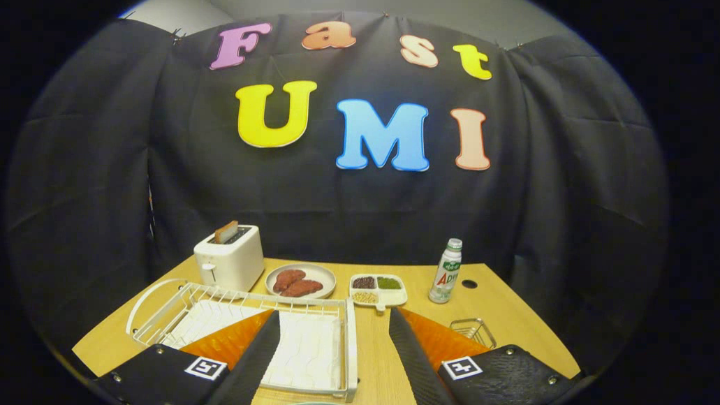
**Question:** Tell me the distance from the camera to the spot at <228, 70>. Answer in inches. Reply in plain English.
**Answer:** It's roughly 28.0in from the lens.

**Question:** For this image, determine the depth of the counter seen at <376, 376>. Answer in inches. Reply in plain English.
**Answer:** Its depth is about 11.3in.

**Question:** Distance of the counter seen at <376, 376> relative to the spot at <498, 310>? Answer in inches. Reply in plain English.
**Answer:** 16.1in or so.

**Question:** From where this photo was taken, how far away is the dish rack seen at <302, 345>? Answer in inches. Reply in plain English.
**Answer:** That's 14.1in.

